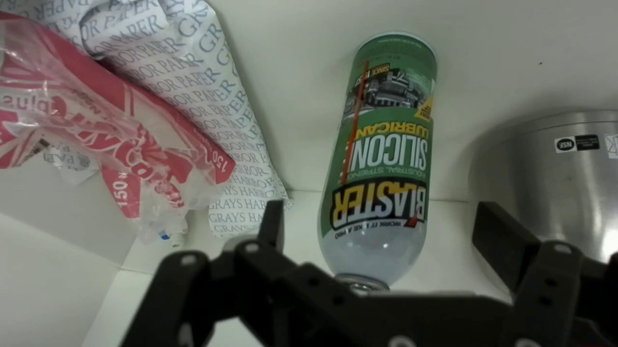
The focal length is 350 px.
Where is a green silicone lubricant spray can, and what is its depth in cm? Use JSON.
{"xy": [374, 208], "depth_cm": 18.8}
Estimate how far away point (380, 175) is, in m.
0.198
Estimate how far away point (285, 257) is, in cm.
10.9
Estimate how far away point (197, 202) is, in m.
0.375
